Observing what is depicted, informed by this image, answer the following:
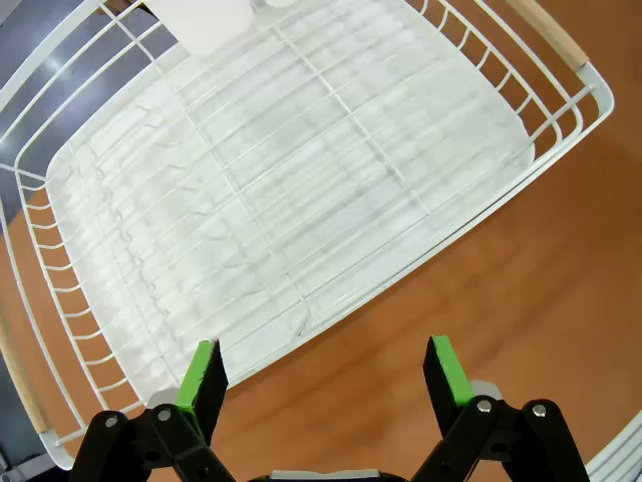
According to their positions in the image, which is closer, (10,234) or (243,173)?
(243,173)

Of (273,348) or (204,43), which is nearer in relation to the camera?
(273,348)

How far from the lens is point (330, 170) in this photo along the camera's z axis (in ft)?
1.004

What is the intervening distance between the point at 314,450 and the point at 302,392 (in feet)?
0.185

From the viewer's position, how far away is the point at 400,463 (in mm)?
275

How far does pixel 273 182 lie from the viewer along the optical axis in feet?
1.021

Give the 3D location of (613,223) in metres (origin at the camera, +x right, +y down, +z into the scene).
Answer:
(0.284, -0.022, 0.271)

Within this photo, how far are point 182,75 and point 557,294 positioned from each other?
42.4 cm

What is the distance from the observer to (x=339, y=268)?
297mm

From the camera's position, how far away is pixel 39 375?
326 millimetres

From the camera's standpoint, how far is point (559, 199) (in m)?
0.281

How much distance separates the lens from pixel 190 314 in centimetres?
30.9

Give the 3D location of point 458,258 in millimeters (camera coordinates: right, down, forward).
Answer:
(115, 10, 287)

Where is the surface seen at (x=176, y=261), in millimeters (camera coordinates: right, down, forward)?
(-132, 14, 315)

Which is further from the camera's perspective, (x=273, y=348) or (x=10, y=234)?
(x=10, y=234)

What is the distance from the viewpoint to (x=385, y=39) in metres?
0.312

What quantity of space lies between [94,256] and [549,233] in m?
0.440

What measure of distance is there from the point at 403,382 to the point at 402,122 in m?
0.223

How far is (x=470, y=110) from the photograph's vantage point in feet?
0.972

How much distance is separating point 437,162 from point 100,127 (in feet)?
1.173

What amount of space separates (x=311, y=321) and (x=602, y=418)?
12.22 inches
